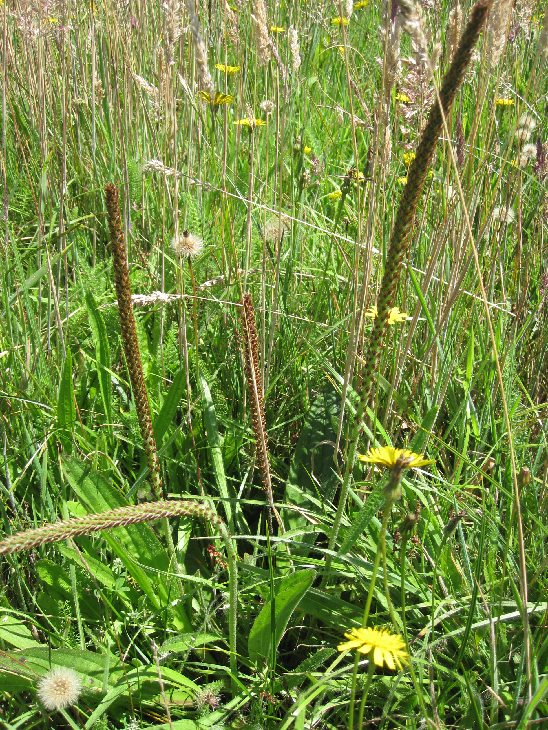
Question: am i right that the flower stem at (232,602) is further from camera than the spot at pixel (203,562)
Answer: No.

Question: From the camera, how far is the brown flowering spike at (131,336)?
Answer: The brown flowering spike at (131,336) sits about 32.5 centimeters away.

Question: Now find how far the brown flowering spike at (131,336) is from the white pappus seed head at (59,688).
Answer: Close to 15.7 centimeters.

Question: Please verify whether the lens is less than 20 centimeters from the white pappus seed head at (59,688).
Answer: No.

